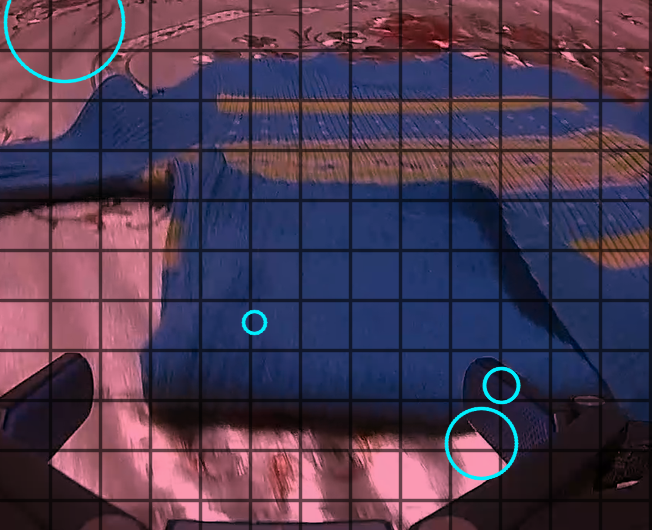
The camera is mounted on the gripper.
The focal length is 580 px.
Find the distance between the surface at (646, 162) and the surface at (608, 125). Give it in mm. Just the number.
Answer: 55
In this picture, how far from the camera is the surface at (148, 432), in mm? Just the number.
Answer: 205
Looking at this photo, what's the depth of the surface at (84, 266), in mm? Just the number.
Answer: 261
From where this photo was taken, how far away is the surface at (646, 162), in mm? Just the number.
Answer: 319
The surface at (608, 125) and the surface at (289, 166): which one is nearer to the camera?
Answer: surface at (289, 166)
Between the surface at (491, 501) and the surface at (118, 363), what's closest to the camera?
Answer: surface at (491, 501)
